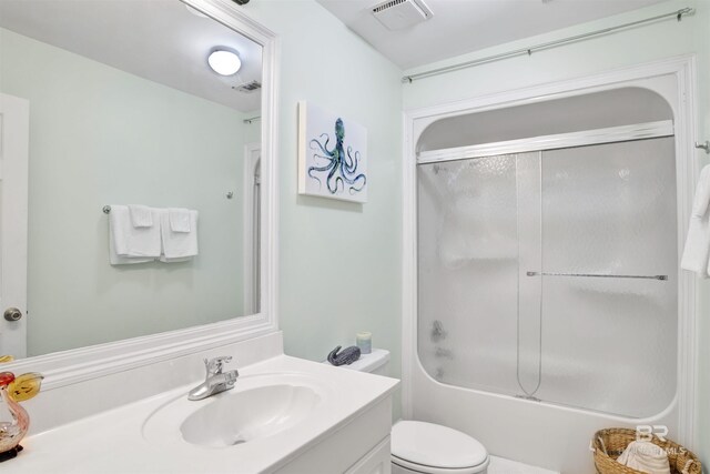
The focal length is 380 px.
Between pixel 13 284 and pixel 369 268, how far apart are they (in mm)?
1545

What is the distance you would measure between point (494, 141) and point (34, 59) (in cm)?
242

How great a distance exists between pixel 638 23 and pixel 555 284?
1388mm

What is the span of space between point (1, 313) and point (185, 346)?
46 cm

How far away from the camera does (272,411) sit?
1199mm

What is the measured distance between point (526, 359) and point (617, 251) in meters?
0.80

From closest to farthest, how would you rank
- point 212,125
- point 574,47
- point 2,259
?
point 2,259
point 212,125
point 574,47

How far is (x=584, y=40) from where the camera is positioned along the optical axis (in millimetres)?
1991

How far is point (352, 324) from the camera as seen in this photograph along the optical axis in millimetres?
1976

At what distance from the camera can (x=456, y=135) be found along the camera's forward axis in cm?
262

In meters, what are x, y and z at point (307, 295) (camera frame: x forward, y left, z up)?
(1.70, 0.21, -0.26)

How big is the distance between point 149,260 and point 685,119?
7.67 ft

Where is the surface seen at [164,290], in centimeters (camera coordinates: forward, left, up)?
(116, 58, -16)

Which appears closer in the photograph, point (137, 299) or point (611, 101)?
point (137, 299)

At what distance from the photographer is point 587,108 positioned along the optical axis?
2.27 meters

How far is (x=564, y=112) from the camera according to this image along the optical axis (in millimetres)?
2355

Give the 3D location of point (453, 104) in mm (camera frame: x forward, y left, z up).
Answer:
(2348, -607, 817)

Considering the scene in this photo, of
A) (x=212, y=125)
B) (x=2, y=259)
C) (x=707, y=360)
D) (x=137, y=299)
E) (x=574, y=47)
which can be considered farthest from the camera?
(x=574, y=47)

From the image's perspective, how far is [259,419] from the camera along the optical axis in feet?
3.85

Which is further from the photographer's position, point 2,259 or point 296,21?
point 296,21

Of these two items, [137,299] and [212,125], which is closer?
[137,299]

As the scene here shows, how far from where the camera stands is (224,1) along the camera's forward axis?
1318mm

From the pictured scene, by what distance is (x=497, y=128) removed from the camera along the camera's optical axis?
2.57m
